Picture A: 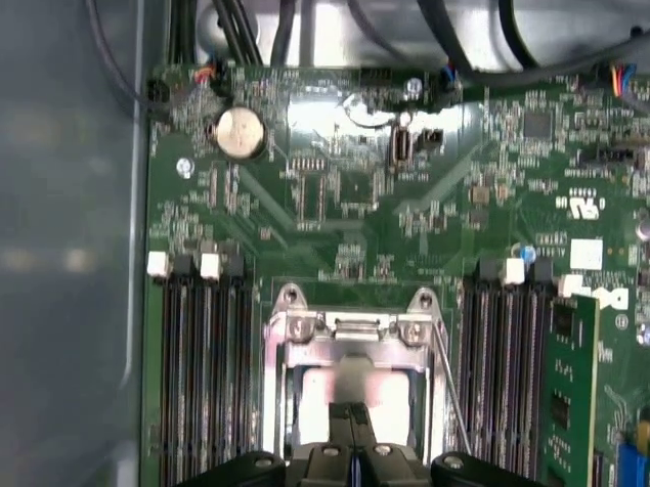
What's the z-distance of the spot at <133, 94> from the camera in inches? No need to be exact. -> Approximately 6 inches.
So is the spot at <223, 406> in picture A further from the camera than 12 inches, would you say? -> No
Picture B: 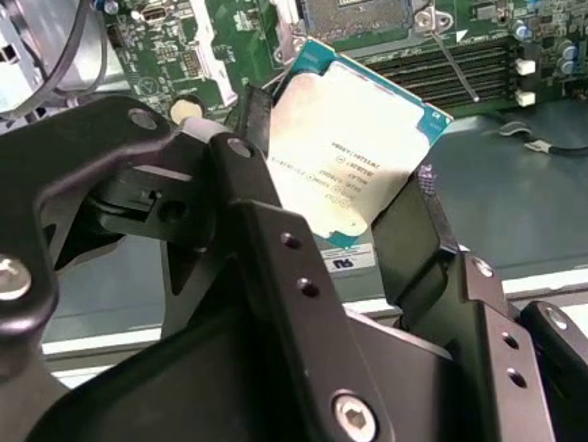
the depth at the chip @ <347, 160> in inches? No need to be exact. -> It's 6 inches away.
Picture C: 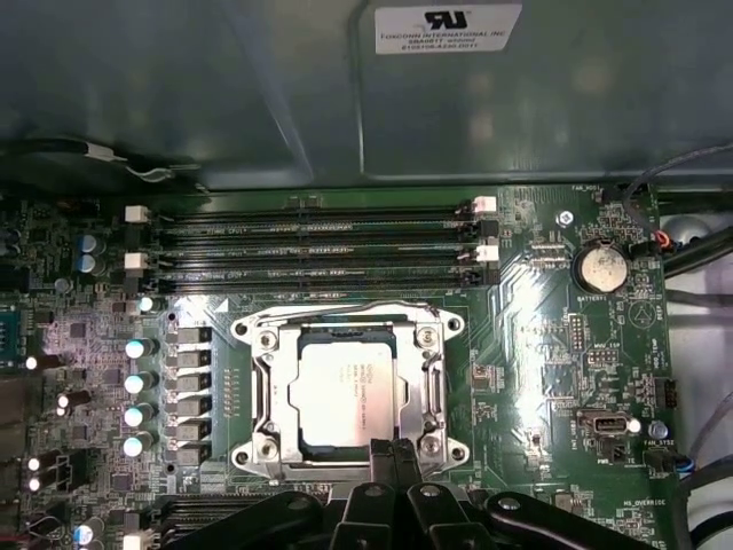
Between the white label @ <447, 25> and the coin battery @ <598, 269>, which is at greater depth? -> The coin battery is farther.
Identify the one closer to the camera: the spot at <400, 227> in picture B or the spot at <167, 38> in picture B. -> It looks like the spot at <400, 227> in picture B is nearer.
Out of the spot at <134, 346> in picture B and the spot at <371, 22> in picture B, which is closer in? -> The spot at <134, 346> in picture B is in front.
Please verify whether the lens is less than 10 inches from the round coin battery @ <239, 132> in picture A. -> Yes
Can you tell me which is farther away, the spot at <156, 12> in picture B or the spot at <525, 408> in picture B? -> The spot at <156, 12> in picture B is deeper.
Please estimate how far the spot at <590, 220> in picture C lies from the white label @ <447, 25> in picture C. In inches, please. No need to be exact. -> It's about 6 inches.
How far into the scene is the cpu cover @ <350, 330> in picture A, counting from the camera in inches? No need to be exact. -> 6 inches, roughly.
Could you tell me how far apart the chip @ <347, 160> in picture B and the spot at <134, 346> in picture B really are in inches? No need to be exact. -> My estimate is 6 inches.
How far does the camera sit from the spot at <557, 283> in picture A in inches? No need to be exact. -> The depth is 6 inches.
